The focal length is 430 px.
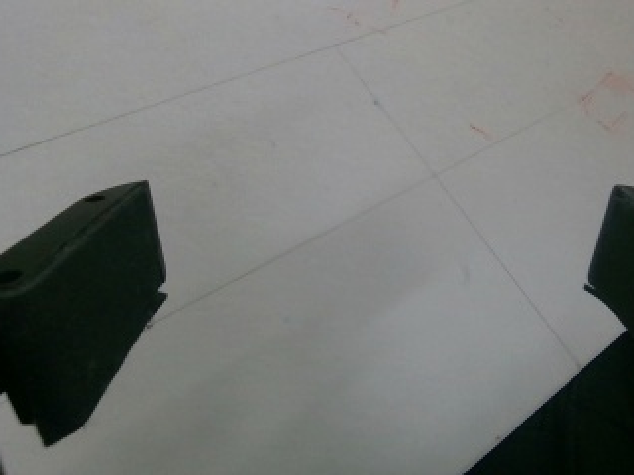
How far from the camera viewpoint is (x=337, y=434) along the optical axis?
0.152 m

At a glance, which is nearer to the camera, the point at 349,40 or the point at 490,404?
the point at 490,404

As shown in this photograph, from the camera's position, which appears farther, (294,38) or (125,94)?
(294,38)

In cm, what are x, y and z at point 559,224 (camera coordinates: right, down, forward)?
(12.0, -0.6, 20.2)

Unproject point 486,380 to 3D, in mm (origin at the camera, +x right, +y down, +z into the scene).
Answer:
(68, 58, 167)

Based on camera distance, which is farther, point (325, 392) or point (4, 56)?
point (4, 56)

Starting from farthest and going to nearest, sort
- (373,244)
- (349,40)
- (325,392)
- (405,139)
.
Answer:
(349,40)
(405,139)
(373,244)
(325,392)

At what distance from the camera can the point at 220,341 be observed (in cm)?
16.1

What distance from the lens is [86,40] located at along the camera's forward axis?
21.0 centimetres

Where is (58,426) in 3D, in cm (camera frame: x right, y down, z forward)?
(-3.7, 2.7, 6.5)

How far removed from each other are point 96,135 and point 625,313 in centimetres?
19.8

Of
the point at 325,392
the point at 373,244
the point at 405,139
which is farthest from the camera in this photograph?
the point at 405,139

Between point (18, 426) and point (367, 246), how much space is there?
0.445 feet

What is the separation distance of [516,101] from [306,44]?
120 mm

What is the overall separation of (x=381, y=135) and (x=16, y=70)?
0.166 metres

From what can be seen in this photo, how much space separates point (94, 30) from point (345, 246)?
161 mm

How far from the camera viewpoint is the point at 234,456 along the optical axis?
14.5 cm

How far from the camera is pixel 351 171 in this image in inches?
7.85

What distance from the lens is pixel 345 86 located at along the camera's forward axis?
22.0cm

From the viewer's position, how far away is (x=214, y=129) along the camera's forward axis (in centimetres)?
19.9

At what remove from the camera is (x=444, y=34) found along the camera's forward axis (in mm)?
246

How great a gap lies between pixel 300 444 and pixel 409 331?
5.9 centimetres

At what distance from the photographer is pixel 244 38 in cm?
22.4
